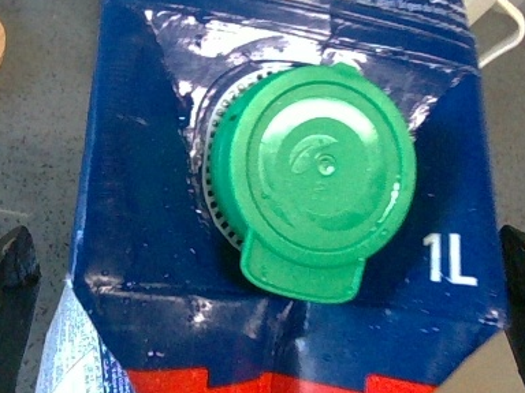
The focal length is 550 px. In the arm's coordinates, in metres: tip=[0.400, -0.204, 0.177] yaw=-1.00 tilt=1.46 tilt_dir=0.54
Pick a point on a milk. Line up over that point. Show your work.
Milk: pixel (287, 195)
Where the gripper would land: (253, 234)
Gap right in the image ≈ -0.005 m, after correcting for the viewing angle (in raw pixels, the point is right of the landing spot)
Gap up in the image ≈ -0.016 m, after correcting for the viewing angle (in raw pixels, the point is above the landing spot)
Image right, in the arm's axes = (cos(yaw), sin(yaw)) = (cos(-1.00), sin(-1.00)) = (0.540, -0.841)
Image up, in the arm's axes = (-sin(yaw), cos(yaw)) = (0.841, 0.540)
Move = gap right × image right + gap up × image up = -0.005 × (0.540, -0.841) + (-0.016) × (0.841, 0.540) = (-0.016, -0.004) m
New position = tip + move = (0.400, -0.204) + (-0.016, -0.004) = (0.384, -0.208) m
Distance to move = √((-0.016)² + (-0.004)²) = 0.016 m
Lined up before the move (within 0.02 m)? 0.016 < 0.02, so yes
